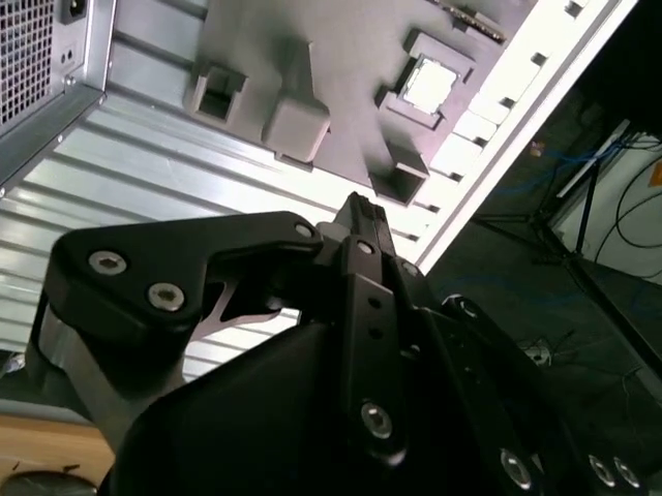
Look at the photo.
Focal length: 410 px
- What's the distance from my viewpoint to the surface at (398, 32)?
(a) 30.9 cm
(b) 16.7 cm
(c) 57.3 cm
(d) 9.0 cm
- (a) 30.9 cm
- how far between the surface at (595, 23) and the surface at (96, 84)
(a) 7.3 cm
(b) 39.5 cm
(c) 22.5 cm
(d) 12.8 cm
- (b) 39.5 cm
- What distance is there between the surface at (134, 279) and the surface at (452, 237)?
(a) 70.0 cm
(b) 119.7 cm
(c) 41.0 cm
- (c) 41.0 cm
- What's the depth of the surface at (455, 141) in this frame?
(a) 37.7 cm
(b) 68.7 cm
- (a) 37.7 cm
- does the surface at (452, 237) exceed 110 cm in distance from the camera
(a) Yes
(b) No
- (b) No
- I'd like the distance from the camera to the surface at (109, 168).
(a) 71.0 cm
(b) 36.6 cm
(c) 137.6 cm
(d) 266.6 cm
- (b) 36.6 cm
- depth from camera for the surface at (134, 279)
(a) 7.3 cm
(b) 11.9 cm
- (a) 7.3 cm
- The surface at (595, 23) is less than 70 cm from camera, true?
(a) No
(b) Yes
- (b) Yes
